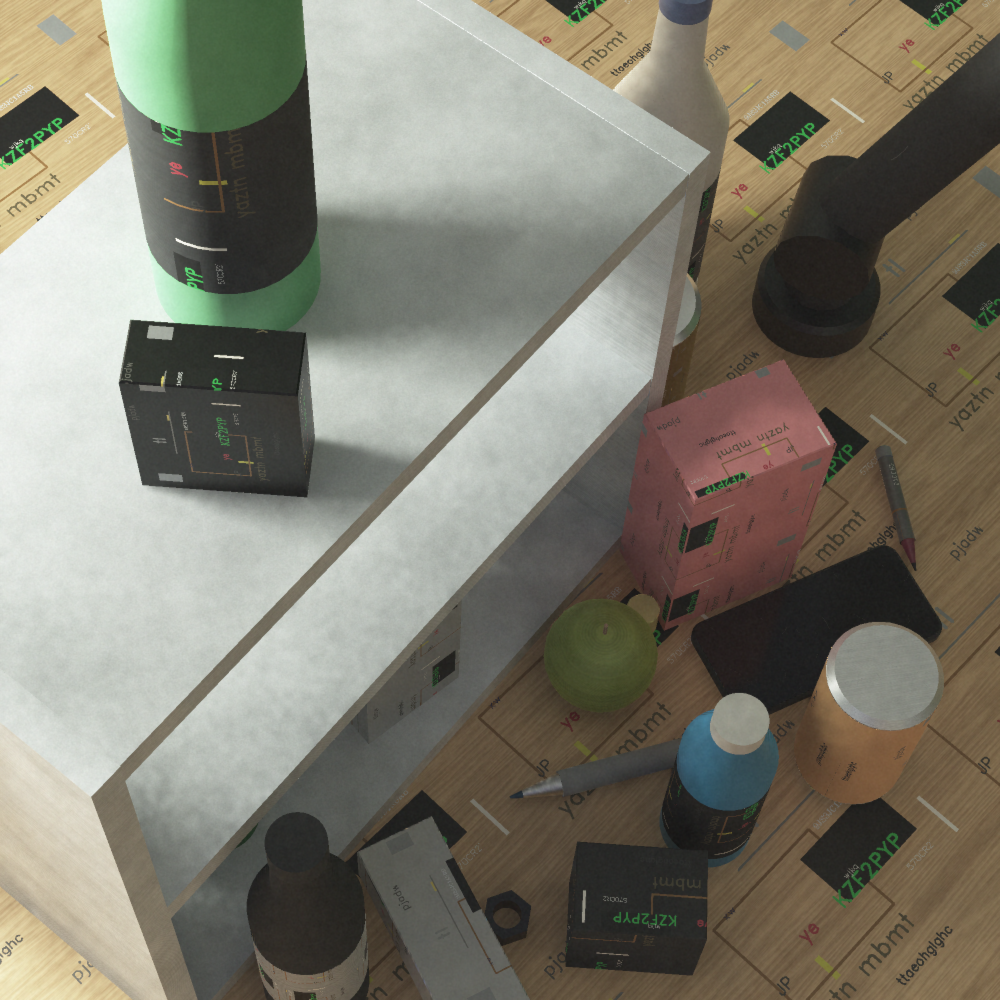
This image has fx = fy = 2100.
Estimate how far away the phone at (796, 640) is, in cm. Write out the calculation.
Actual span: about 14.8 cm
Edges: (712, 678), (918, 586)
Apparent span = sqrt((918 - 712)^2 + (678 - 586)^2) = 226 px
Distance from the camera = focal length * actual span / apparent span = 2100 * 14.8 / 226 = 137.5 cm
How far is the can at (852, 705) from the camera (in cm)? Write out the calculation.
Actual span: about 6.4 cm
Edges: (815, 687), (919, 739)
Apparent span = sqrt((919 - 815)^2 + (739 - 687)^2) = 116 px
Distance from the camera = focal length * actual span / apparent span = 2100 * 6.4 / 116 = 115.9 cm
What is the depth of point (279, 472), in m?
0.890
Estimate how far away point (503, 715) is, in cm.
127.5
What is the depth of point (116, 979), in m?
1.167
